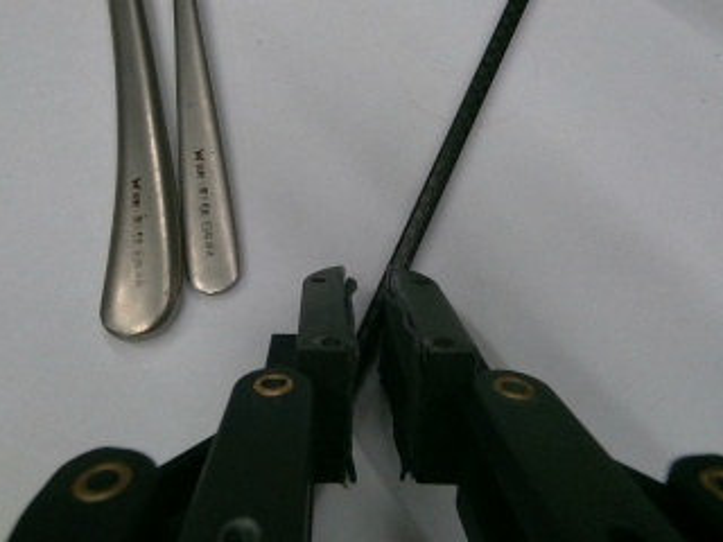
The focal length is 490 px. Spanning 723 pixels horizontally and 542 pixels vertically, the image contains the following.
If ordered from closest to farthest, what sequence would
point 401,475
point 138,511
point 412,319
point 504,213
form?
point 138,511, point 412,319, point 401,475, point 504,213

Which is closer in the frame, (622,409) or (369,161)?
(622,409)

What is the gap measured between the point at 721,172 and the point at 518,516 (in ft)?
0.38

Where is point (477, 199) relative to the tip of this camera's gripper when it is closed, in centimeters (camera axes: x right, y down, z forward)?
(3.0, -2.4, 1.0)

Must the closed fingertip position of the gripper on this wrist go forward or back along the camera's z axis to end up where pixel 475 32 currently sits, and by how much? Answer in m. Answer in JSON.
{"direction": "forward", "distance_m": 0.029}

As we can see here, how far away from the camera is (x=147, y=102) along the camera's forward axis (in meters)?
0.13

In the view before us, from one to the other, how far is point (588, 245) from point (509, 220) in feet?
0.06

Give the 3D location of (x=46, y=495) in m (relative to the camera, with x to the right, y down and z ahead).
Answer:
(-0.033, 0.024, 0.048)

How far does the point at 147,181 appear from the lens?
11.7 cm

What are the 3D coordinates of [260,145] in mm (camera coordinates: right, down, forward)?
(-27, -33, 127)

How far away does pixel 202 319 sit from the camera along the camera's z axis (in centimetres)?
11.0

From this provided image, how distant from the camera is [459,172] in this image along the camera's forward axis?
0.412 ft

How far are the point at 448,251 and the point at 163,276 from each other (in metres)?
0.07

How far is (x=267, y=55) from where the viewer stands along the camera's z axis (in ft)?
0.45

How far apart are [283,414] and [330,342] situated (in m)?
0.01

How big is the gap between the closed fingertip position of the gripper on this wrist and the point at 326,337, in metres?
0.04

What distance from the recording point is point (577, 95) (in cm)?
13.4

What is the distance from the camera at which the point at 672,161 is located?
0.419ft

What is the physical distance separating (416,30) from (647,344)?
101mm

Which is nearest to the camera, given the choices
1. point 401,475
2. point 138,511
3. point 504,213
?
point 138,511

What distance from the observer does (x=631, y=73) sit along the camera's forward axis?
0.14 m

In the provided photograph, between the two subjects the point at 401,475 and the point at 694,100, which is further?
the point at 694,100

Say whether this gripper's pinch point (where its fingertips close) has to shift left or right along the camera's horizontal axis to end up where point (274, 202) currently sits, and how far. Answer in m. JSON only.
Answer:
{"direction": "left", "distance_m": 0.020}

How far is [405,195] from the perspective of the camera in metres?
0.12

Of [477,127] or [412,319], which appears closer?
[412,319]

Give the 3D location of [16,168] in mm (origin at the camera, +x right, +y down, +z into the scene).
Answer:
(-93, -28, 123)
